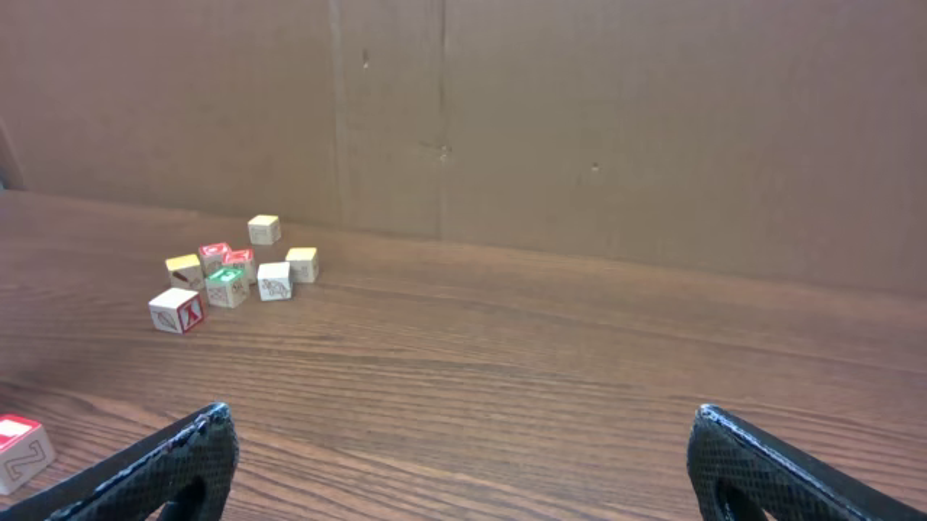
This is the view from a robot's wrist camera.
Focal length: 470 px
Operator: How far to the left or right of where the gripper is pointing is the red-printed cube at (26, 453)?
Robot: I'd say 0.271 metres to the left.
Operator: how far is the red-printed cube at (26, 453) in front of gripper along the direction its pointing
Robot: 0.140 metres ahead.
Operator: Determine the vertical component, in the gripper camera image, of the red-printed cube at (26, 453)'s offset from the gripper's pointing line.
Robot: You need 0.160 metres down.
